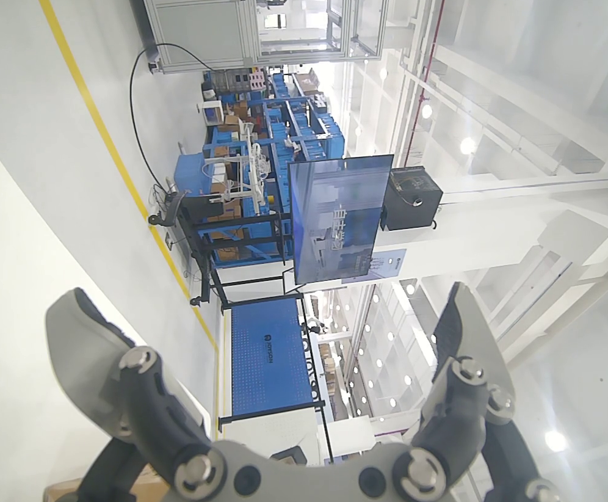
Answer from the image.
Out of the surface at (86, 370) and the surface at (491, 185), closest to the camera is the surface at (86, 370).
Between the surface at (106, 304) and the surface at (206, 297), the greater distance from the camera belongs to the surface at (206, 297).
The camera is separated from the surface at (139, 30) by 2.3 m.
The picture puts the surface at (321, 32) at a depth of 3.2 m.
